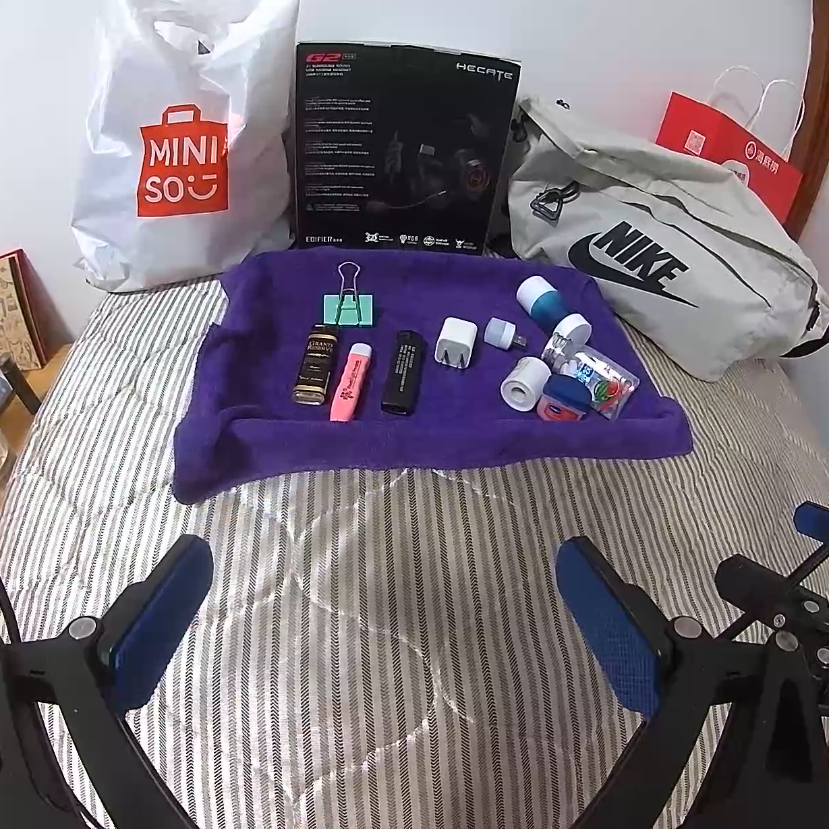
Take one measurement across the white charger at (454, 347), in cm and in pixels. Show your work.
Actual size ≈ 3.9 cm
Edges: (449, 366), (463, 319)
Size in the image = √((463 - 449)² + (366 - 319)²) = 49 px
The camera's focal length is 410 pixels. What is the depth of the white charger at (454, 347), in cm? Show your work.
Distance = focal length × actual size / size in the image = 410 × 3.9 / 49 = 32.6 cm
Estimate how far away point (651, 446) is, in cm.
26.8
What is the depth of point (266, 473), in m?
0.25
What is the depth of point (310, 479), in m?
0.26
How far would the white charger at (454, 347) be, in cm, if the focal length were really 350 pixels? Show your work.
Distance = focal length × actual size / size in the image = 350 × 3.9 / 49 = 27.9 cm
